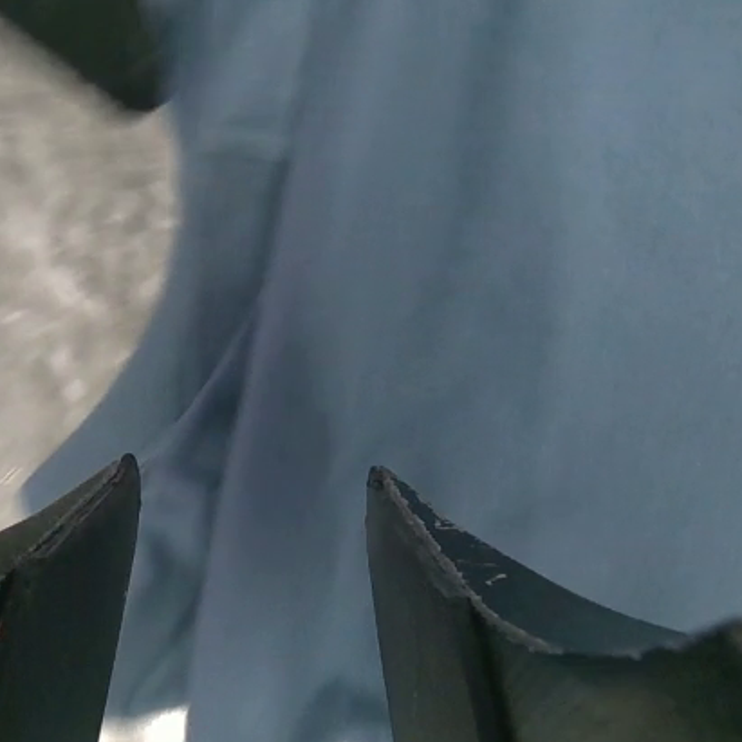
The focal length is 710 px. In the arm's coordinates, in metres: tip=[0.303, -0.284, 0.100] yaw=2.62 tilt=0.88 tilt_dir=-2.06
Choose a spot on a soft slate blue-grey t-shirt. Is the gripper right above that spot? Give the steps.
Soft slate blue-grey t-shirt: at (520, 235)
Spot straight below the gripper: (268, 458)
Offset right in the picture ~ 0.074 m
Offset up in the picture ~ 0.067 m
Picture right, in the arm's axes = (cos(yaw), sin(yaw)) = (cos(2.62), sin(2.62)) = (-0.867, 0.498)
Picture up, in the arm's axes = (-sin(yaw), cos(yaw)) = (-0.498, -0.867)
Move = offset right * picture right + offset up * picture up = 0.074 * (-0.867, 0.498) + 0.067 * (-0.498, -0.867) = (-0.098, -0.021) m
Goal = tip + move = (0.303, -0.284) + (-0.098, -0.021) = (0.205, -0.305) m
Distance to move = sqrt((-0.098)**2 + (-0.021)**2) = 0.100 m
Lined up (within 0.02 m)? 0.100 >= 0.02, so no
